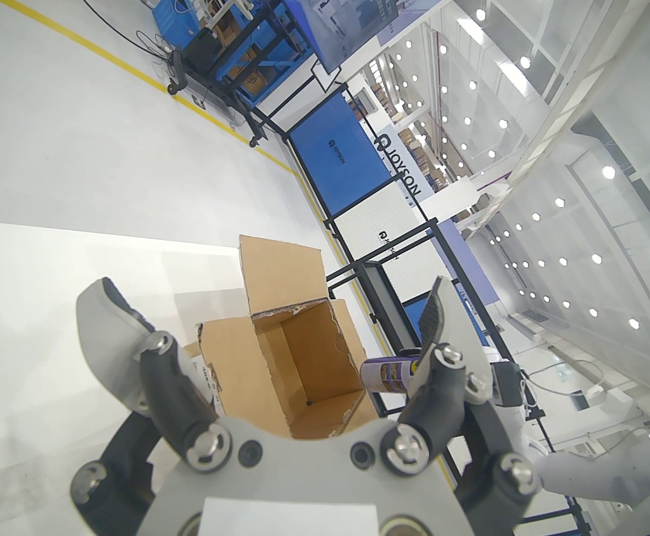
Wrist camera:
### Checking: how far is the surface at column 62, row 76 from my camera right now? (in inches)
44.5 inches

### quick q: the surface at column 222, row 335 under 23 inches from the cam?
yes

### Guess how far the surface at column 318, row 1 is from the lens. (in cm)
203.1 centimeters

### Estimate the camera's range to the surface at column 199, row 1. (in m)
2.275 meters

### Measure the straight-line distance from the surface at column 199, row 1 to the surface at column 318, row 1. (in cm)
123.6 centimeters

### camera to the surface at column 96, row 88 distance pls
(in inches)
51.0 inches

